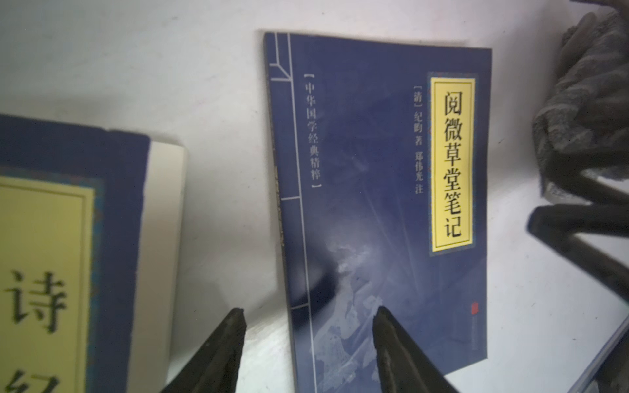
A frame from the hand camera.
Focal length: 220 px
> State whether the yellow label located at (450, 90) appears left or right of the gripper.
right
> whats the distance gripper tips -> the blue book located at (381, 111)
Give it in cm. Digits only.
10.3
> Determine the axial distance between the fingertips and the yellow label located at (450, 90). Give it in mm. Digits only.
83
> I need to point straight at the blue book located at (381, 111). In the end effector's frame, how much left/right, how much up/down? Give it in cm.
right 3.8 and up 7.1
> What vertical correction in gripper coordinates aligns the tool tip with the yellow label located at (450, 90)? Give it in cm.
up 8.0
